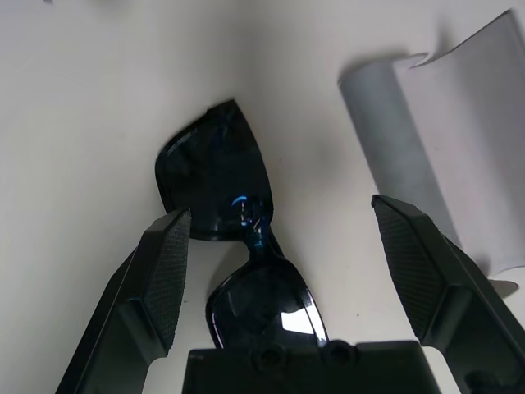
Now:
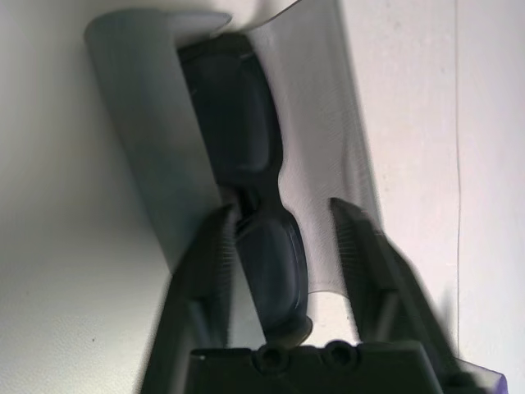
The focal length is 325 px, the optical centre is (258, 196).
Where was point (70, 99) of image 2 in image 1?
[311, 129]
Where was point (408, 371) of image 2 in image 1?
on the gripper
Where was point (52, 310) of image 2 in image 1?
[310, 254]
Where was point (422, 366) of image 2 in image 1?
on the gripper
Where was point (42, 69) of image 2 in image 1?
[298, 115]
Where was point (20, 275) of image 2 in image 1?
[294, 231]
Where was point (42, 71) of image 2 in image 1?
[298, 116]
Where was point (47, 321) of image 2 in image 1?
[307, 260]
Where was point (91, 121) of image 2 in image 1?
[323, 141]
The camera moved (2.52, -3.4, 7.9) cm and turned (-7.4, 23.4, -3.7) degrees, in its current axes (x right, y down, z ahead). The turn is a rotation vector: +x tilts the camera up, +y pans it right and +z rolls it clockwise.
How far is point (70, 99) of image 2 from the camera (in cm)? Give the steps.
Match in image 1: (311, 129)
Lens distortion: small
Without the rotation = (311, 129) rotated by (7.4, -23.4, 3.7) degrees = (181, 81)
Parallax in x = 181 - 70 = 111 px
Pixels from centre = 181 - 258 = -77 px
Depth = (focal length · move right - pixels from centre · move ahead) / parallax = (325 · 2.52 - (-77) · 7.9) / 111 = (819 - (-608.3)) / 111 = 1427.3 / 111 = 12.9 cm
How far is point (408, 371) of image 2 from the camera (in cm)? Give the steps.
Match in image 1: it moves with the camera, so can't triangulate
Depth by eye ≈ 5.8 cm
